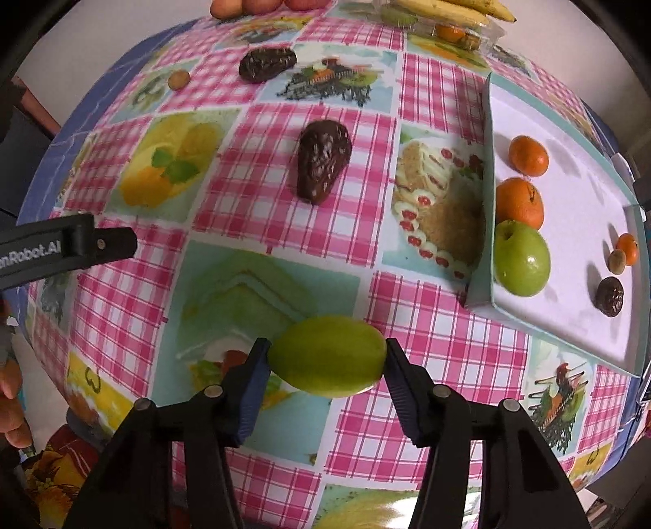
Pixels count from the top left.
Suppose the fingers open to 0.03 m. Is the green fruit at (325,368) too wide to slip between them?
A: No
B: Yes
B
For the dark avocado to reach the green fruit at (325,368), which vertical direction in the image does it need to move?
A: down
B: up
A
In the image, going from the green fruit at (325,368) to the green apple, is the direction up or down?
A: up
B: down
A
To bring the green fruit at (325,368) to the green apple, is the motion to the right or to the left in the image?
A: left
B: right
B
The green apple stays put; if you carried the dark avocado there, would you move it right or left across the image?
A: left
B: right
B
